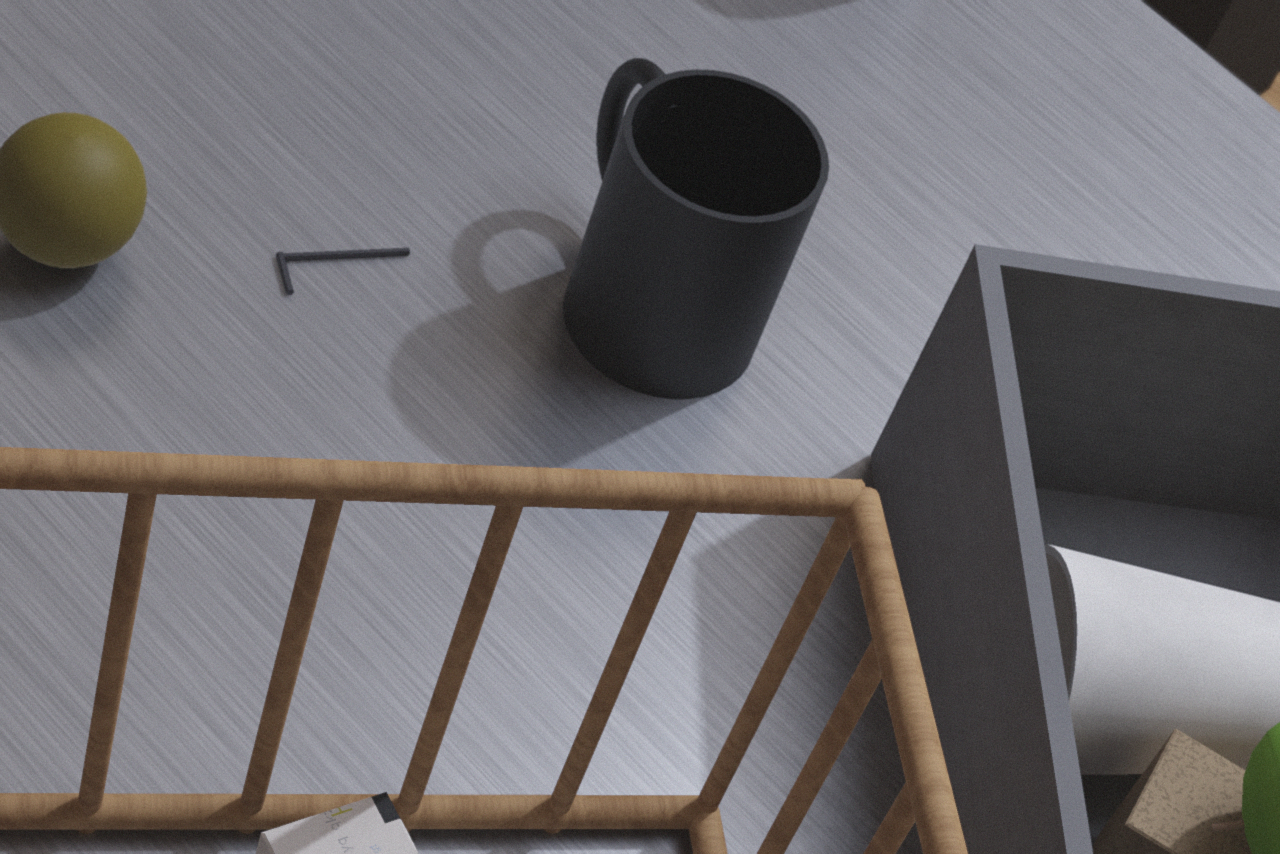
[request] Is the hex key at pixel (330, 255) located more distant from the camera compared to the spot at pixel (1016, 481)?
[reply] Yes
[request] How far is the hex key at pixel (330, 255) from the mug at pixel (675, 258), in cm?
[reply] 14 centimetres
[request] camera to the ball at pixel (70, 190) distance pls
Report lengths in cm.
[reply] 95 centimetres
